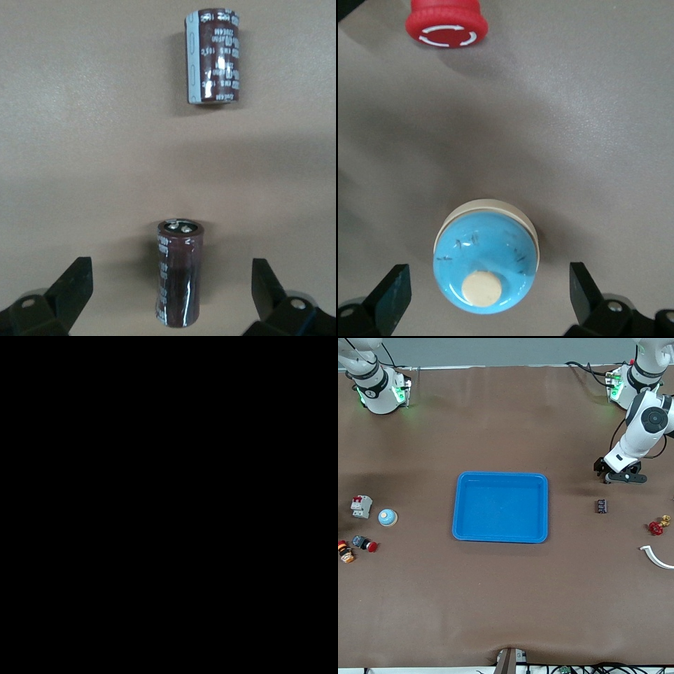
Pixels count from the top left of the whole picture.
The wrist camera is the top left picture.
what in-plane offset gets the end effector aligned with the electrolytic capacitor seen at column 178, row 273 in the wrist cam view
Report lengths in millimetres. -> right by 4, up by 1
